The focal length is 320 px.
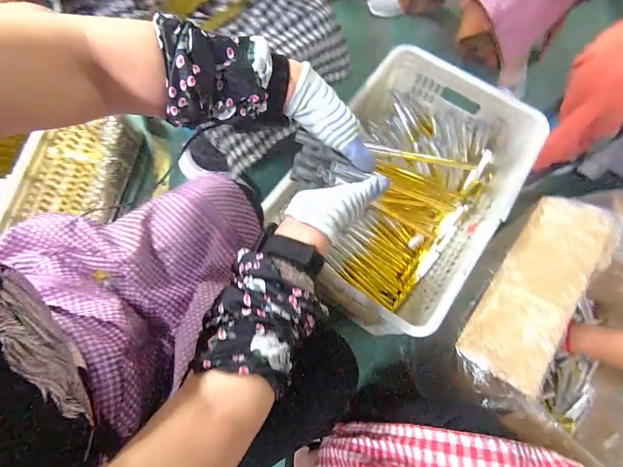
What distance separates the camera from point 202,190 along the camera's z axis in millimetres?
429

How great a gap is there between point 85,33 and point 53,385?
253 mm

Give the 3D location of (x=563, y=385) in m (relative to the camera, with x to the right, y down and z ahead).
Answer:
(0.572, 0.346, 0.716)

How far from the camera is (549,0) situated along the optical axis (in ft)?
2.379

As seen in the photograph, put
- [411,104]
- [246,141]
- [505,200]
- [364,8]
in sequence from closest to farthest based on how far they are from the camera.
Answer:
1. [246,141]
2. [505,200]
3. [411,104]
4. [364,8]

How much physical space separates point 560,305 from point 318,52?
1.944ft

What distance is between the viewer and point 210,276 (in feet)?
1.392

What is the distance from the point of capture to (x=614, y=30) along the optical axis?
0.555 m

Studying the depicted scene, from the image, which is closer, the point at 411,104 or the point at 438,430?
the point at 438,430

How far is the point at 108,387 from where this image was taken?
1.092 feet

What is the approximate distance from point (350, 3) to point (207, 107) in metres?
0.967

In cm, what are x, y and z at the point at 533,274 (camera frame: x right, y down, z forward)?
(38.8, 7.2, 55.0)

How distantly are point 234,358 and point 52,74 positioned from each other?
9.91 inches

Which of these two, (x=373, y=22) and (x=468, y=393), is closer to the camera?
(x=468, y=393)

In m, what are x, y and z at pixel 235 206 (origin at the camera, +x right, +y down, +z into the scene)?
(-0.102, -0.036, 0.423)

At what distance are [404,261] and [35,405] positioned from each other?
68.2 cm

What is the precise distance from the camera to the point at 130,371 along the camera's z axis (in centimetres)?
34.6

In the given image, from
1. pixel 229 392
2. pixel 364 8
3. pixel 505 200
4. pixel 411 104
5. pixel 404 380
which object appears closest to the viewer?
pixel 229 392

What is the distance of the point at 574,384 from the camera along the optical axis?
2.350ft

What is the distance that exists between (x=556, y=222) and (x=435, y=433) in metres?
0.442

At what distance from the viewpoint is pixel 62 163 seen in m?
0.666

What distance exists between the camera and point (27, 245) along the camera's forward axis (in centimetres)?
38.6

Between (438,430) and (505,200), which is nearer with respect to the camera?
(438,430)
